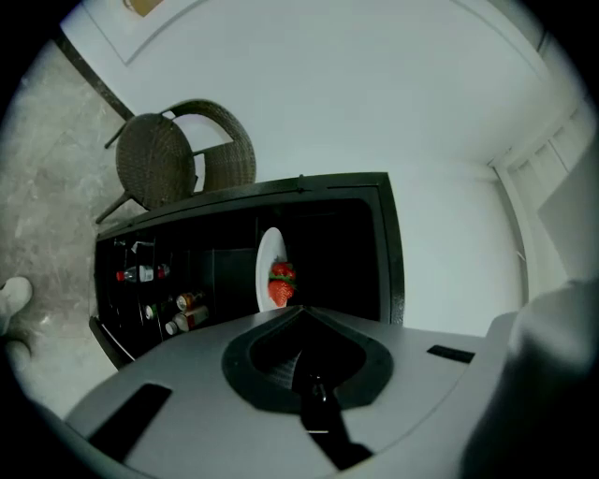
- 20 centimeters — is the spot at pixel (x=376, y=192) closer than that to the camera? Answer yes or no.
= Yes
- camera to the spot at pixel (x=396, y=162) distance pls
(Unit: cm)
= 73.0
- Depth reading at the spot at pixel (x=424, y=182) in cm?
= 70.5
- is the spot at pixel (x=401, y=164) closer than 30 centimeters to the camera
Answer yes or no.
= No
